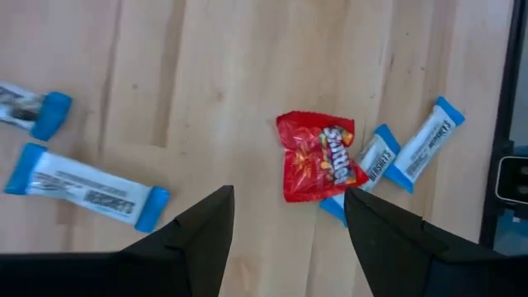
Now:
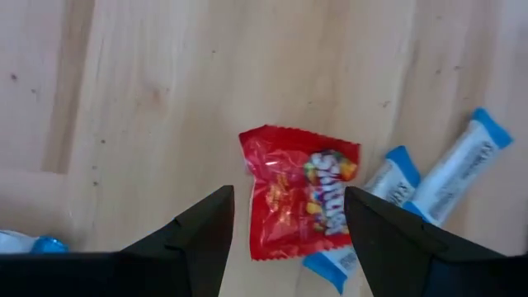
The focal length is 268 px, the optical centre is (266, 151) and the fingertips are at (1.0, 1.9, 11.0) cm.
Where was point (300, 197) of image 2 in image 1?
[316, 158]
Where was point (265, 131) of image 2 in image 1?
[292, 115]
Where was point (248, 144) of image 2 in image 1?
[281, 125]
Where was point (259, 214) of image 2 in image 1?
[289, 172]
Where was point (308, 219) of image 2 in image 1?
[323, 173]
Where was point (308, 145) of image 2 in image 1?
[321, 122]
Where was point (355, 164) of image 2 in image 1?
[352, 134]
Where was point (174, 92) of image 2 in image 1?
[232, 92]
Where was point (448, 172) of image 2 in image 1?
[419, 142]
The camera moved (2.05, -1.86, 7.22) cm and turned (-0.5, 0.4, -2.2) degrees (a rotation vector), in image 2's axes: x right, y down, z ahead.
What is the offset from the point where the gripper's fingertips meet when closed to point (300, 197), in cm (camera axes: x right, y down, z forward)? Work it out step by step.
In image 1: (316, 158)
Lens distortion: small
With the camera's turn undone = (316, 158) rotated by (0.5, -0.4, 2.2) degrees = (314, 158)
Parallax in y = 158 - 197 = -39 px
Pixels from centre = 158 - 151 = 7 px
Depth = (focal length * move down - pixels from centre * move ahead) / parallax = (268 * (-1.86) - 7 * 7.22) / (-39) = (-498.48 - 50.54) / (-39) = -549.02 / (-39) = 14.1 cm
Right of the camera = (x - centre x) * depth / focal length = (300 - 266) * 14.1 / 268 = 1.8 cm
Down from the camera = (y - centre y) * depth / focal length = (197 - 151) * 14.1 / 268 = 2.4 cm
Offset = (right, down, depth) - fingertips = (1.8, 2.4, 14.1) - (1.0, 1.9, 11.0) = (0.8, 0.5, 3.1) cm
Is that point where the fingertips would close? no
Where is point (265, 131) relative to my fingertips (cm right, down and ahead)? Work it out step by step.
In image 1: (292, 115)
Lens distortion: small
With the camera's turn undone = (292, 115) rotated by (0.5, -0.4, 2.2) degrees = (292, 114)
Parallax in x = 292 - 265 = 27 px
Pixels from centre = 292 - 266 = 26 px
Depth = (focal length * move right - pixels from centre * move ahead) / parallax = (268 * 2.05 - 26 * 7.22) / 27 = (549.4 - 187.72) / 27 = 361.68 / 27 = 13.4 cm
Right of the camera = (x - centre x) * depth / focal length = (265 - 266) * 13.4 / 268 = -0.1 cm
Down from the camera = (y - centre y) * depth / focal length = (131 - 151) * 13.4 / 268 = -1.0 cm
Offset = (right, down, depth) - fingertips = (-0.1, -1.0, 13.4) - (1.0, 1.9, 11.0) = (-1.1, -2.9, 2.4) cm
Is that point where the fingertips would close? no
